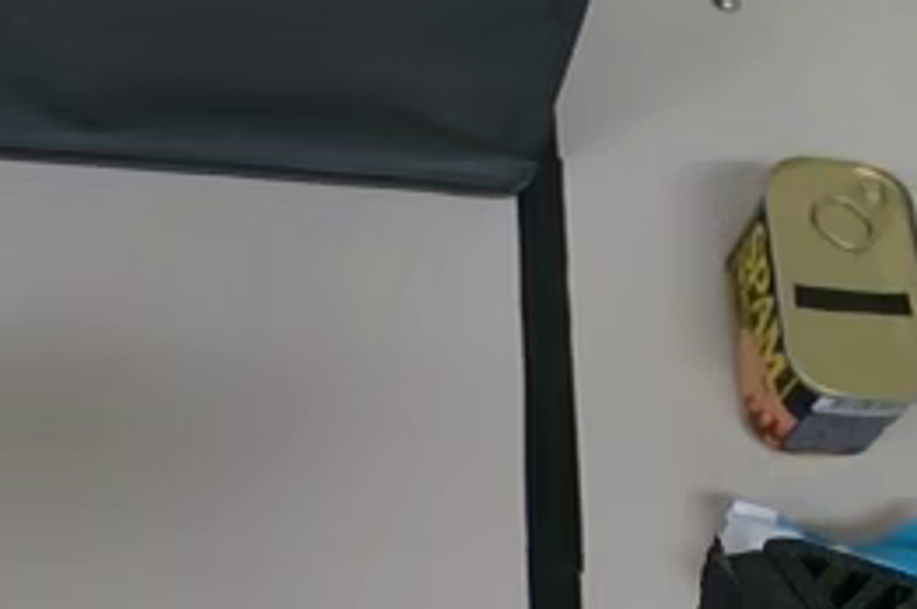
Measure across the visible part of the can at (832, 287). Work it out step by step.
Real size ≈ 10.7 cm
Endpoints: (820, 160), (849, 453)
Size in the image = sqrt((849 - 820)^2 + (453 - 160)^2) = 294 px
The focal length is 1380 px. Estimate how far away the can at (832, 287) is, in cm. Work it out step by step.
Distance = focal length * real size / size in the image = 1380 * 10.7 / 294 = 50.2 cm
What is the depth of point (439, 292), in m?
0.516
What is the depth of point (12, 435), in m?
0.478
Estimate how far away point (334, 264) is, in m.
0.518
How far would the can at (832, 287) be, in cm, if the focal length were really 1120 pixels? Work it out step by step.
Distance = focal length * real size / size in the image = 1120 * 10.7 / 294 = 40.8 cm
